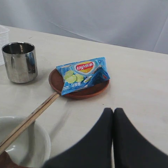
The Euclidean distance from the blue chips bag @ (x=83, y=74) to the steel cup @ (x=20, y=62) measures 5 inches.
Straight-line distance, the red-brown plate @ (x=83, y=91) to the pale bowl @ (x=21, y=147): 7 inches.
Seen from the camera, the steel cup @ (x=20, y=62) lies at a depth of 15 inches.
